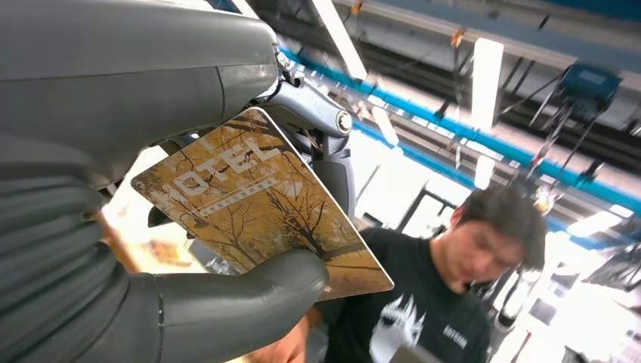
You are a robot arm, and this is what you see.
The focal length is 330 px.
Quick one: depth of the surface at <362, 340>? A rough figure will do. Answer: 79 cm
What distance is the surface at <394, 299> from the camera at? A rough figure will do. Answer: 79 cm
